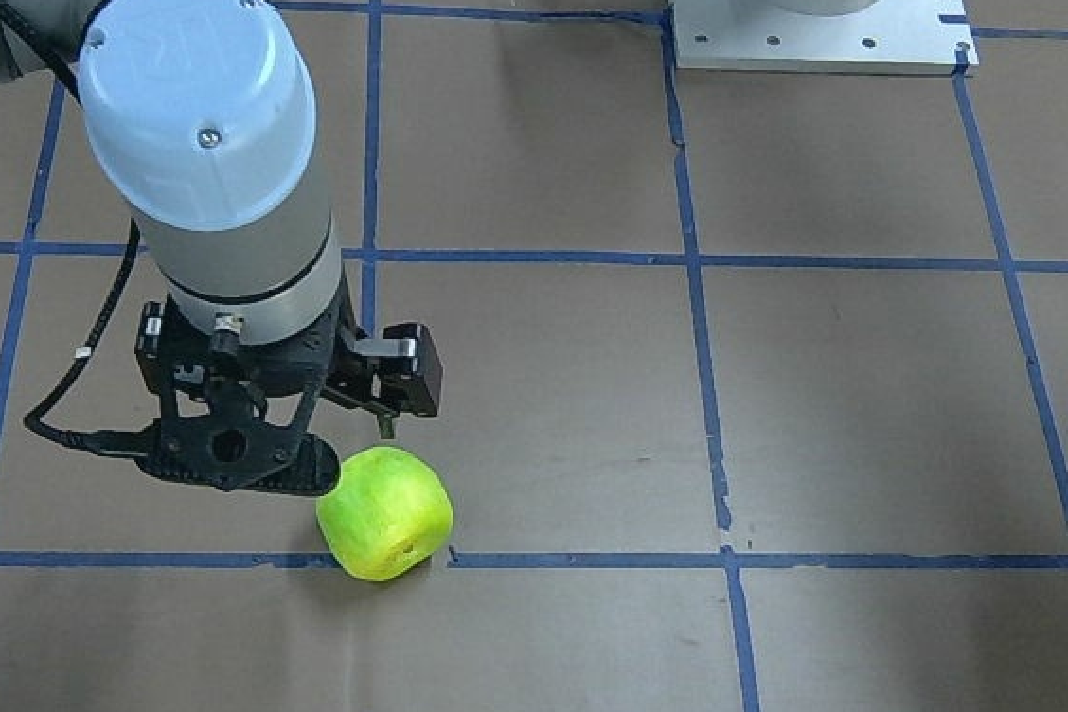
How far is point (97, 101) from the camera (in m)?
0.431
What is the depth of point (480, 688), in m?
0.815
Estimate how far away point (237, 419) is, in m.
0.559
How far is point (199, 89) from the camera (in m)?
0.429
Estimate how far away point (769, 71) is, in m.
1.080
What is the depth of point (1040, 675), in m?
0.836
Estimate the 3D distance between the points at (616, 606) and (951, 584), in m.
0.224
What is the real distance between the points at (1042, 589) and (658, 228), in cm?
36.6
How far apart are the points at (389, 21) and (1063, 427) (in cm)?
60.5
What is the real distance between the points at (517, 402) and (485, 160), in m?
0.220
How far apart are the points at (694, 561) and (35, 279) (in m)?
0.503
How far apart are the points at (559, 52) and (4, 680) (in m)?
0.637
